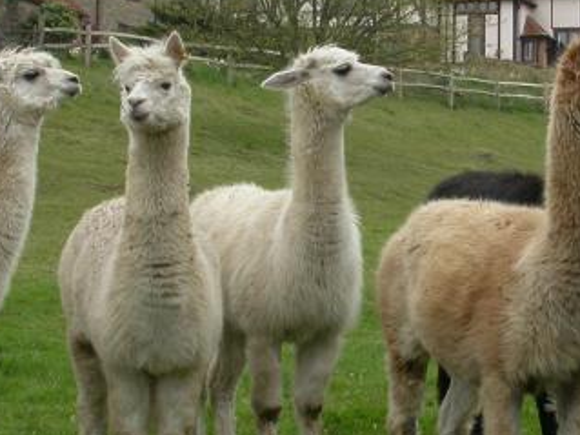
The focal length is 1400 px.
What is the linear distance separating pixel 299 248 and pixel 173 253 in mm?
1075

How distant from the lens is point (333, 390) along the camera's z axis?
33.6 feet

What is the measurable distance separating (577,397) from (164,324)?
1978 mm

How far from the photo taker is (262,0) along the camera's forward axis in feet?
98.9

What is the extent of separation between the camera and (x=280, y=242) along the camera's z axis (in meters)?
7.73

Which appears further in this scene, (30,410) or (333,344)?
(30,410)

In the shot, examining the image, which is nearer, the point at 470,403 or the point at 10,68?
the point at 470,403

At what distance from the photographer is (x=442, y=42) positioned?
31.6 m

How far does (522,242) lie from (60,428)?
158 inches

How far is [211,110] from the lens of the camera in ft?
102

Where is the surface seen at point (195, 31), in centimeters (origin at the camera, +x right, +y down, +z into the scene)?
(-217, -425, 3196)

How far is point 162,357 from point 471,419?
152 cm

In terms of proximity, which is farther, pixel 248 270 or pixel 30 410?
pixel 30 410

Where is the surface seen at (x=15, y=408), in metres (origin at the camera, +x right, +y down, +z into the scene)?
(-1.85, 1.28, 9.57)

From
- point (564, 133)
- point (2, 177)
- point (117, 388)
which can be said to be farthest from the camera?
point (2, 177)

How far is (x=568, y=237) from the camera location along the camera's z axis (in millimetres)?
5590

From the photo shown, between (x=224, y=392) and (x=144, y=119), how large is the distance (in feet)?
7.29

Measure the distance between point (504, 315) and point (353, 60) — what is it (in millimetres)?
2572

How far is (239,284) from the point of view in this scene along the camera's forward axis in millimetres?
7874

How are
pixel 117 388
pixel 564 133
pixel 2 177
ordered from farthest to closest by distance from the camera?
1. pixel 2 177
2. pixel 117 388
3. pixel 564 133

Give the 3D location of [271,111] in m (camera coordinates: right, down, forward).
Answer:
(-0.43, -2.48, 32.76)

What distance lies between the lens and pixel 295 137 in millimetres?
7830

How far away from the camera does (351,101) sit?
774 centimetres
